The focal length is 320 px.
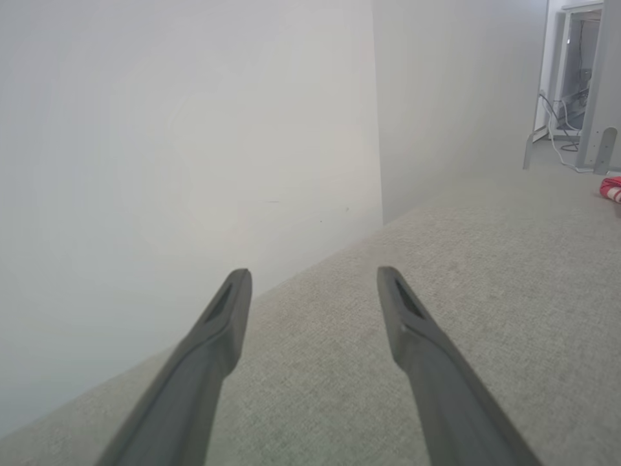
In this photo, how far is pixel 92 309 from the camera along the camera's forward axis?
0.352 meters

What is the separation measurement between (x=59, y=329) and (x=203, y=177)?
0.738 ft

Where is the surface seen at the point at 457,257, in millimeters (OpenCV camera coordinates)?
(133, 22, 280)

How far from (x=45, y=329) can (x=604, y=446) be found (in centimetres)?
45.1

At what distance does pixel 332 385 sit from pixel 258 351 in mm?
66

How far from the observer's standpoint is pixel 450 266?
10.65 inches

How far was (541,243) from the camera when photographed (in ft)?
0.901

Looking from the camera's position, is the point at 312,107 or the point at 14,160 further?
the point at 312,107

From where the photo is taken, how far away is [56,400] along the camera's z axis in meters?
0.349

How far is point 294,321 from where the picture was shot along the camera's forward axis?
24.9 cm

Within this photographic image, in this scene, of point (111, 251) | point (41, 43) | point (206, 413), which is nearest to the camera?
point (206, 413)

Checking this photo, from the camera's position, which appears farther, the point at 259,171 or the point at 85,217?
the point at 259,171

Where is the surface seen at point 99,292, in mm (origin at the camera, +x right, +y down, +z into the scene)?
(-234, 65, 352)

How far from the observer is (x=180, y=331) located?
1.382ft

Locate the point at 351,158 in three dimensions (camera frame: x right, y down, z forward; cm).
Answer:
(7.0, -12.9, 53.5)

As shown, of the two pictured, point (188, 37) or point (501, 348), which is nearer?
point (501, 348)

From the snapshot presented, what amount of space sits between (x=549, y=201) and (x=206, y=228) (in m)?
0.420

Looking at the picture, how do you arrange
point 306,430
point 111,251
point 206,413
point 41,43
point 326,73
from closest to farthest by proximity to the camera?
point 206,413 < point 306,430 < point 41,43 < point 111,251 < point 326,73

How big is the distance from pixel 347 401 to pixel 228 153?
1.066 ft

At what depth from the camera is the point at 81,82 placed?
11.32 inches

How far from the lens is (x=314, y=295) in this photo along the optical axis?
27.7 centimetres

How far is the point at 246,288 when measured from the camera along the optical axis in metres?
0.097

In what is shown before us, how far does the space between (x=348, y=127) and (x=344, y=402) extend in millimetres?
434
